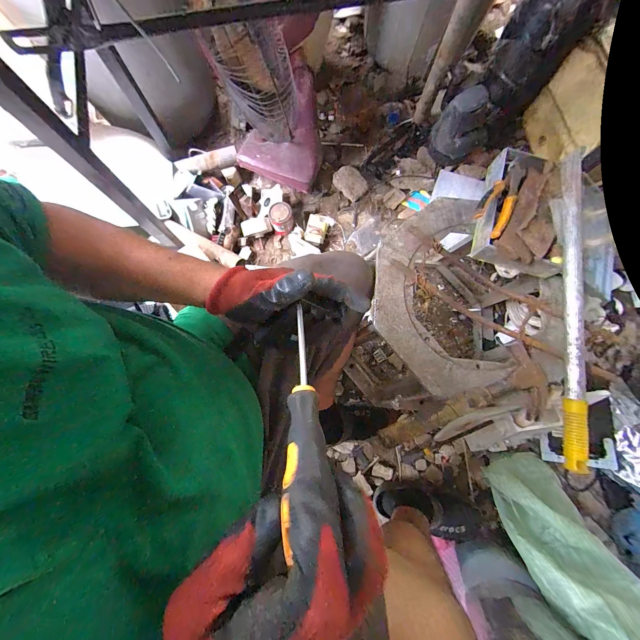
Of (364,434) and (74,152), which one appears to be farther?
(364,434)

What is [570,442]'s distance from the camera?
410mm

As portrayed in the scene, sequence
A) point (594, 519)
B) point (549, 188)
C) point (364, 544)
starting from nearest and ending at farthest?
point (364, 544) < point (549, 188) < point (594, 519)

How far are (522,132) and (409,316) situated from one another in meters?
0.934

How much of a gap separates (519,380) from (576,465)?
0.440 ft

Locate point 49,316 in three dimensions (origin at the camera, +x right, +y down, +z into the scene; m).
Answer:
(-0.191, -0.002, 0.193)

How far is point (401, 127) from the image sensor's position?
3.232 ft

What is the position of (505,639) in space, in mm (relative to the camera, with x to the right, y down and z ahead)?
(369, 635, 540)

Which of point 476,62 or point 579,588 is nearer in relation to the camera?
point 579,588

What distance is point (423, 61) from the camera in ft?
3.018

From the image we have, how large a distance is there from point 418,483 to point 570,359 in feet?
1.747

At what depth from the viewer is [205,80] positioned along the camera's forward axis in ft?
2.677

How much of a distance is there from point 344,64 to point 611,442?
1550mm

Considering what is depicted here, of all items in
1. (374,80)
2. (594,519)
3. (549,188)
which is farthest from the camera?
(374,80)

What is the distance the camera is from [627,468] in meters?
0.704

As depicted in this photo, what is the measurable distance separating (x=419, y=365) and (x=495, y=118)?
1.049 m

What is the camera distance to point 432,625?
12.06 inches

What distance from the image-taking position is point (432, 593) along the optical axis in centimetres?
33.5

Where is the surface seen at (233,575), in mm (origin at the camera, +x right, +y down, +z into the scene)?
(-44, 131, 139)

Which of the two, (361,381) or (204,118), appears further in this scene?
(204,118)

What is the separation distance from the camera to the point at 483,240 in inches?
19.71

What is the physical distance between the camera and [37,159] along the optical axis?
2.421 ft

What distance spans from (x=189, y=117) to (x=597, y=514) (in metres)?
1.669
